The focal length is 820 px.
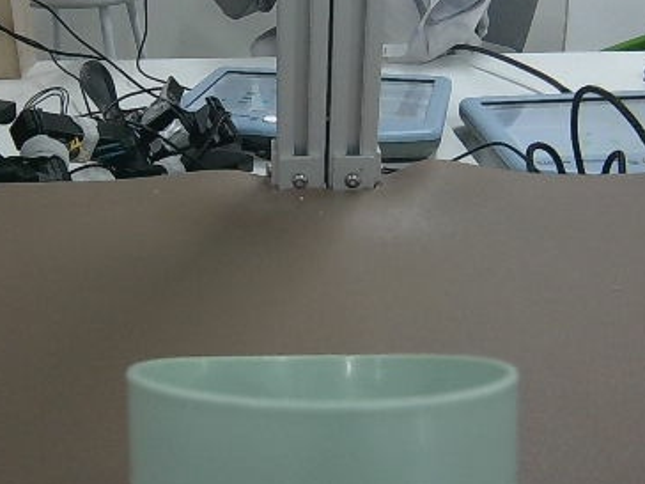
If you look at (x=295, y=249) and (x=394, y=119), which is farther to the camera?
(x=394, y=119)

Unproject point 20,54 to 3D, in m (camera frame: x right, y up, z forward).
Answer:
(-0.411, 0.255, 1.084)

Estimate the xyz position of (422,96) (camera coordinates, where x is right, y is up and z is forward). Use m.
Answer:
(0.112, 0.163, 0.926)

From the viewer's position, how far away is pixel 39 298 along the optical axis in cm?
40.2

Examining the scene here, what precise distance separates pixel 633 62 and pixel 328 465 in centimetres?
116.9

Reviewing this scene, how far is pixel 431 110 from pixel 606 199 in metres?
0.38

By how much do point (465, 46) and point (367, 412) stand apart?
3.655ft

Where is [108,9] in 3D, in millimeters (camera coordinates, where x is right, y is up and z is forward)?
(-524, 571, 1967)

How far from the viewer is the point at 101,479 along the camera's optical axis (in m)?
0.30

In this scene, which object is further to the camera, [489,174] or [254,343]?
[489,174]

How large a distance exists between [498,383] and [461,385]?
1.3 cm

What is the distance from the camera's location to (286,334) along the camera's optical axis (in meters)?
0.38

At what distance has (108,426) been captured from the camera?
0.32 m

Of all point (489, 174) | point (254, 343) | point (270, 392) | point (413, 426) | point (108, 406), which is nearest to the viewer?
point (413, 426)

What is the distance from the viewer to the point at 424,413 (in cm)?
12.0

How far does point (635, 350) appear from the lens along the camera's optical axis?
1.241 ft

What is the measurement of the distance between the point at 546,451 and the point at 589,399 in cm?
3.9

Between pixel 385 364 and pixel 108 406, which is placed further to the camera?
pixel 108 406

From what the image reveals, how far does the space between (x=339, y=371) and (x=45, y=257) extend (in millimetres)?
278

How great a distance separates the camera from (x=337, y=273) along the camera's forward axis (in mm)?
430

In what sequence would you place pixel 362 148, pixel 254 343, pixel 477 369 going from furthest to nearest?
pixel 362 148, pixel 254 343, pixel 477 369

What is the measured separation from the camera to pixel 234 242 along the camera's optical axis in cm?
45.9

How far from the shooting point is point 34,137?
2.168 ft
